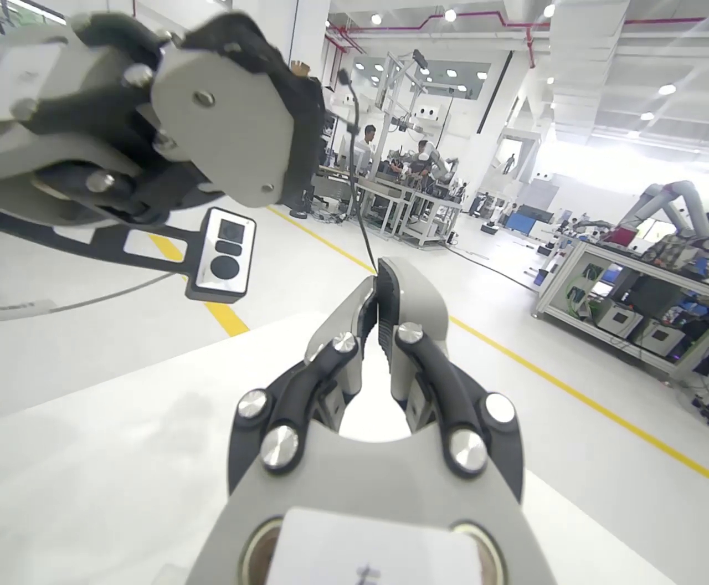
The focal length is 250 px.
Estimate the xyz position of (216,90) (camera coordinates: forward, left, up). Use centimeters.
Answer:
(7.5, 4.8, 5.6)

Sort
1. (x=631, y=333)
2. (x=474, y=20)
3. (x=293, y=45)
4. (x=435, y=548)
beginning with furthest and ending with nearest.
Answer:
1. (x=474, y=20)
2. (x=293, y=45)
3. (x=631, y=333)
4. (x=435, y=548)

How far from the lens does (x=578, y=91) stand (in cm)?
459.1

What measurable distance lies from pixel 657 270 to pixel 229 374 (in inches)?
137.78

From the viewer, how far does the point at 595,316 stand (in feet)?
8.570

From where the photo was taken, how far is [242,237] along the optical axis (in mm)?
198

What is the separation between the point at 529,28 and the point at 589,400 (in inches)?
223.84

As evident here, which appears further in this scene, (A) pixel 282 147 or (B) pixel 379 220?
(B) pixel 379 220

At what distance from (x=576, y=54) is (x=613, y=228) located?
323.6 cm

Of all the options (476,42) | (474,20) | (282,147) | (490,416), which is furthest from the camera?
(476,42)

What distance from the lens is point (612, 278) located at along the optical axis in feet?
9.376

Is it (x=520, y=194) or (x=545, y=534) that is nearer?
(x=545, y=534)

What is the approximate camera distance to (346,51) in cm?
576.2

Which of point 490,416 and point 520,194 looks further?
point 520,194

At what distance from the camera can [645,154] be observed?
4.829m

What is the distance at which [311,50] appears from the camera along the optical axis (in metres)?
3.884

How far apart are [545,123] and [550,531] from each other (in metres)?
7.563

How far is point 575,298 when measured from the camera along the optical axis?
104.45 inches

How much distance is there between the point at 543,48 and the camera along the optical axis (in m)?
4.447

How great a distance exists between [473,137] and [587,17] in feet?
8.142

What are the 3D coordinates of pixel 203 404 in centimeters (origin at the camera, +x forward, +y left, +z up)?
(30.3, 21.1, -16.1)

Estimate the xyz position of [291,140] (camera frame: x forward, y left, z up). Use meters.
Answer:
(0.097, 0.033, 0.052)

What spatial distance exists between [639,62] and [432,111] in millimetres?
3282
